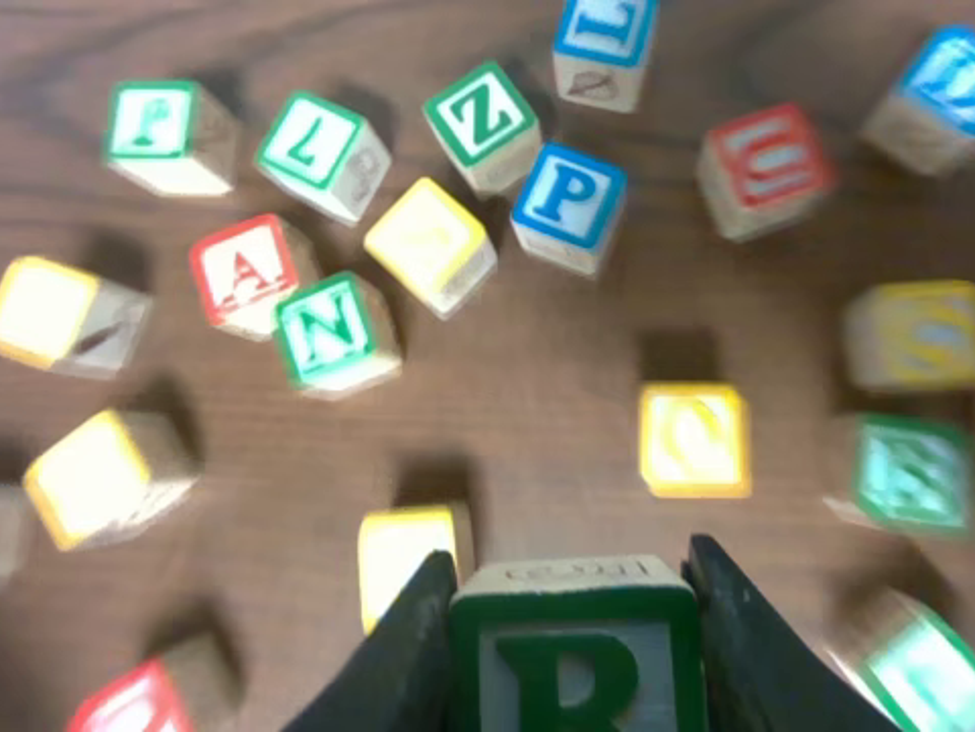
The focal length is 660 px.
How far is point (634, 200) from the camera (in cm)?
24.4
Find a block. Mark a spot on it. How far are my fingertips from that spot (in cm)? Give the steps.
Where the fingertips would meet: pixel (554, 605), depth ≈ 9.5 cm
Block: pixel (573, 629), depth ≈ 7.8 cm
Ahead = object depth - fingertip depth = 7.8 - 9.5 = -1.7 cm
Right of the fingertips ≈ 0.2 cm
Down from the fingertips ≈ -0.4 cm
Distance = √(ahead² + right² + down²) = √((-1.7)² + 0.2² + (-0.4)²) = 1.8 cm
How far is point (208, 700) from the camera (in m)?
0.216
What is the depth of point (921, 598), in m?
0.217
